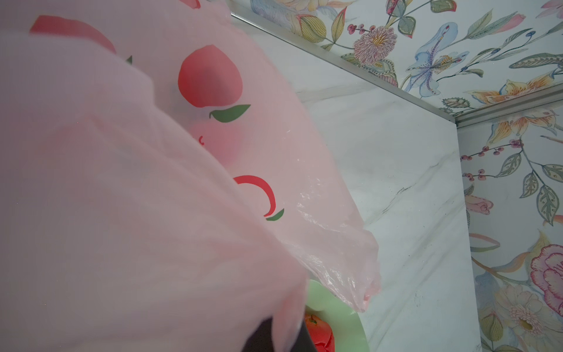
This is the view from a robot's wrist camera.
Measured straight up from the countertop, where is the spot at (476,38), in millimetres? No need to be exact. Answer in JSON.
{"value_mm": 137}

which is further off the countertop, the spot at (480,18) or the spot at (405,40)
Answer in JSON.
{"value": "spot at (480,18)"}

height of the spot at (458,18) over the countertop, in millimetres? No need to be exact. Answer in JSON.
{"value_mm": 140}

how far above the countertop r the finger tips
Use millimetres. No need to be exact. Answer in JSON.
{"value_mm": 183}

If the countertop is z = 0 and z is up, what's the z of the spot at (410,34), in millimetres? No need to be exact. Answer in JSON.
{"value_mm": 80}

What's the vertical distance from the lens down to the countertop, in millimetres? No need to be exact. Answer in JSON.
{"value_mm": 274}

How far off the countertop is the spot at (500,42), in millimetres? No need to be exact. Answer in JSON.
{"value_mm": 156}

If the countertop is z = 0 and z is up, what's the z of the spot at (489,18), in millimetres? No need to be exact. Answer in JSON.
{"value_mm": 166}

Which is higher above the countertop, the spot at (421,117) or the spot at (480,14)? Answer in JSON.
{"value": "spot at (480,14)"}

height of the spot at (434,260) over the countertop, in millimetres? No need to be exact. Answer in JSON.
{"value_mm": 0}

